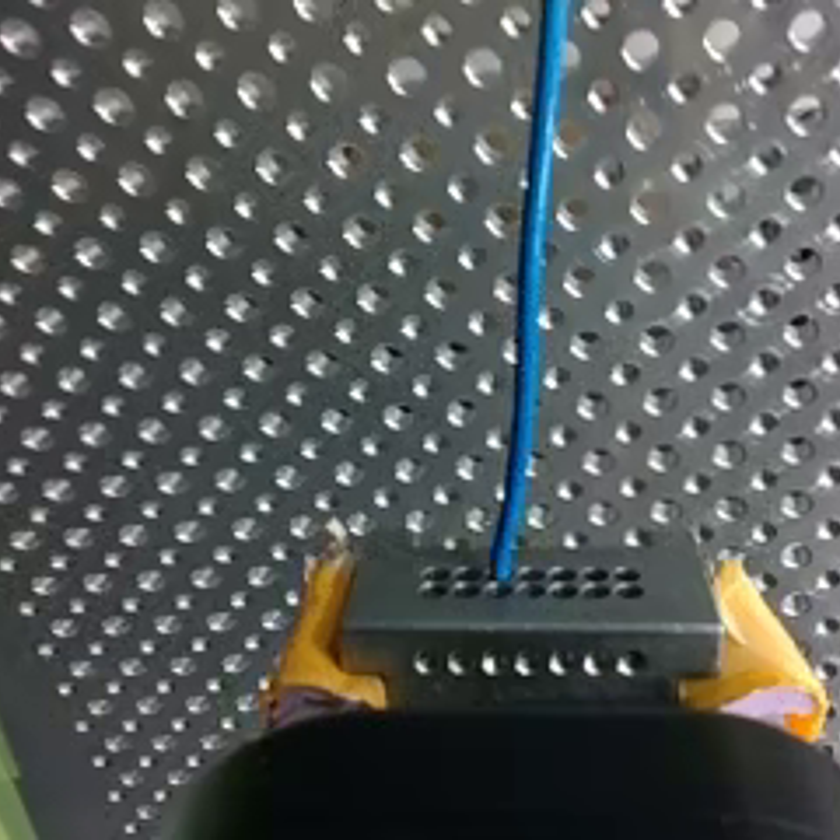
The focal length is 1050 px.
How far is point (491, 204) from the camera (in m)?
0.29
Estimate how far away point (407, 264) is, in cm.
30.2
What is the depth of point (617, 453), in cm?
32.5
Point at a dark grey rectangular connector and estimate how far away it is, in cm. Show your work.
Position in the image: (579, 635)
Edges: (344, 621), (719, 621)
Size in pixels = 719 - 344 = 375 px
Real size ≈ 4.0 cm
Depth = focal length * real size / size in pixels = 1050 * 4.0 / 375 = 11.2 cm
